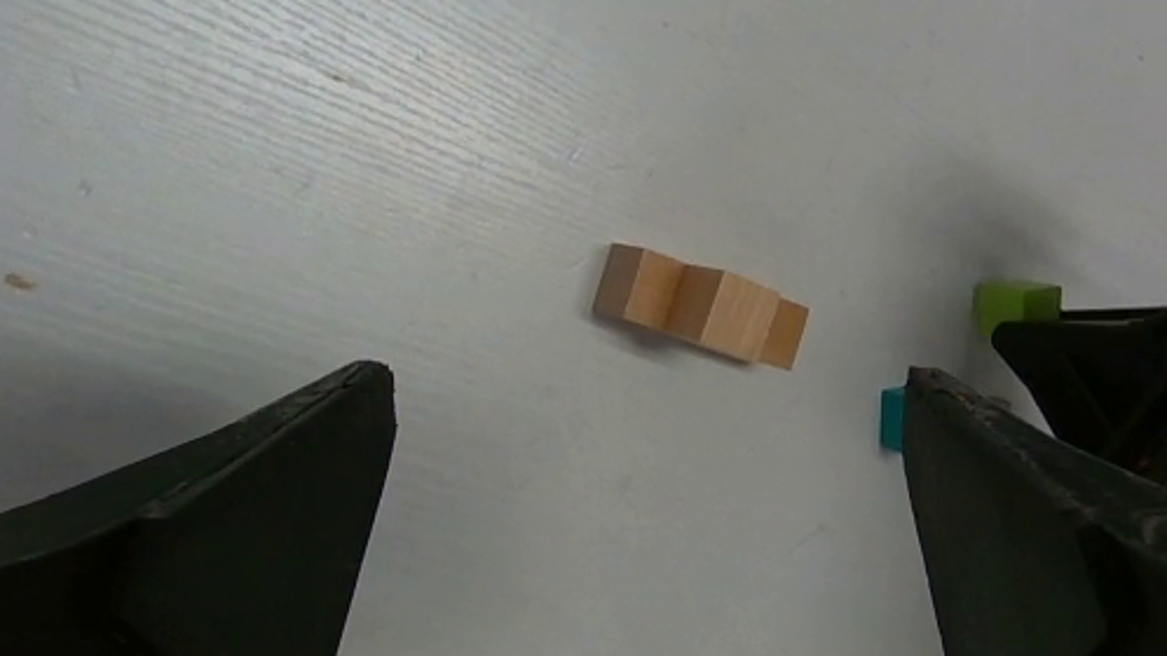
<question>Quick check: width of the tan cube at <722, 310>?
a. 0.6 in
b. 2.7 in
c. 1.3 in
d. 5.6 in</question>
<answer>c. 1.3 in</answer>
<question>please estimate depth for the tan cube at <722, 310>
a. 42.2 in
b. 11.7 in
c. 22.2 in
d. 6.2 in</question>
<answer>b. 11.7 in</answer>
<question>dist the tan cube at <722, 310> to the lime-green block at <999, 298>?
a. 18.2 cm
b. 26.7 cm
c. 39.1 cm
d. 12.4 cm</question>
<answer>a. 18.2 cm</answer>
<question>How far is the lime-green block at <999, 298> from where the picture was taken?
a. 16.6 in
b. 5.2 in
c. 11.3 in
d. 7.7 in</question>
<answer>a. 16.6 in</answer>
